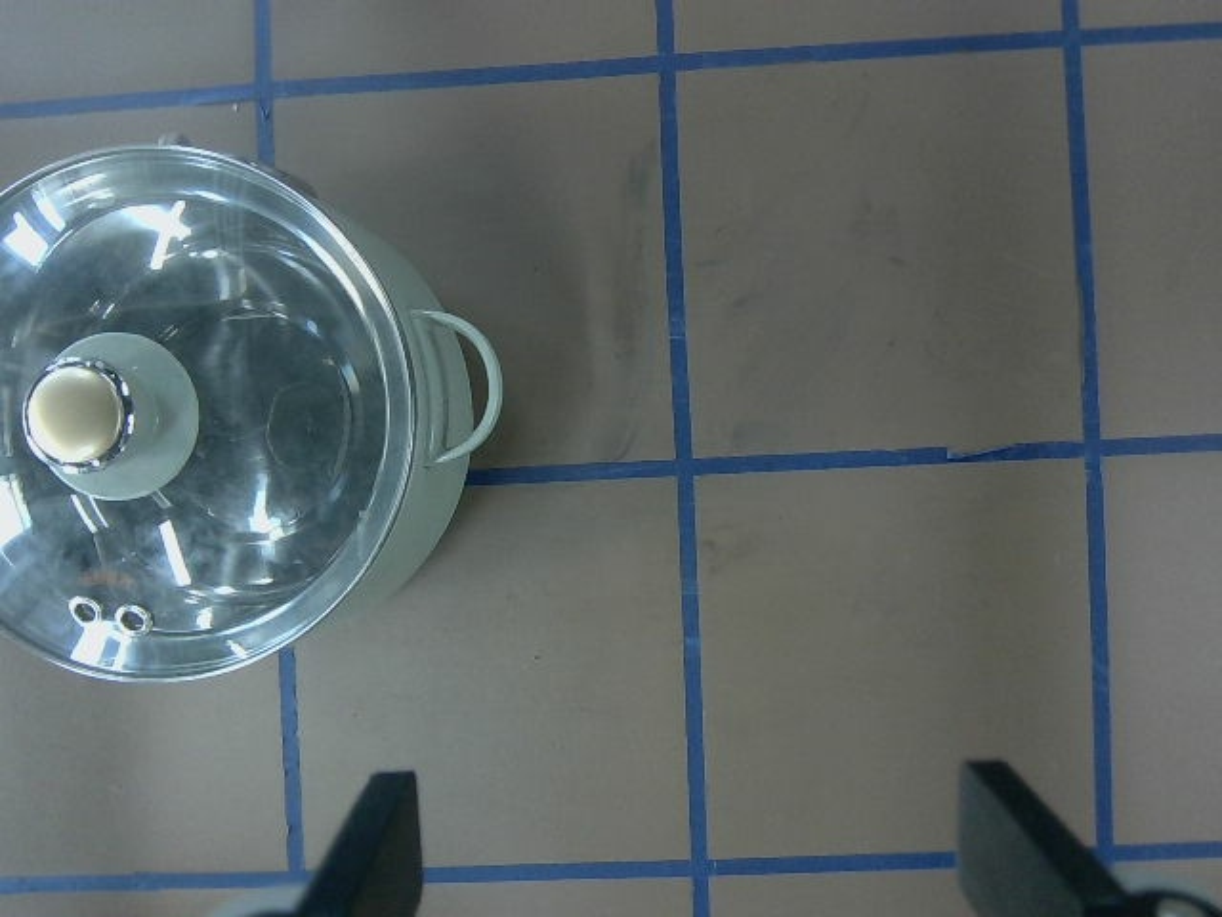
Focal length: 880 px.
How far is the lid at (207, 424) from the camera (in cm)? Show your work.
Actual size ≈ 23.6 cm
Endpoints: (207, 151), (207, 673)
Size in pixels = 673 − 151 = 522 px
Depth = focal length × actual size / size in pixels = 880 × 23.6 / 522 = 39.8 cm
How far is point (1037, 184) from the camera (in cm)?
51.3
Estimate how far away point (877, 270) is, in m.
0.52
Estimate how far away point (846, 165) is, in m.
0.52
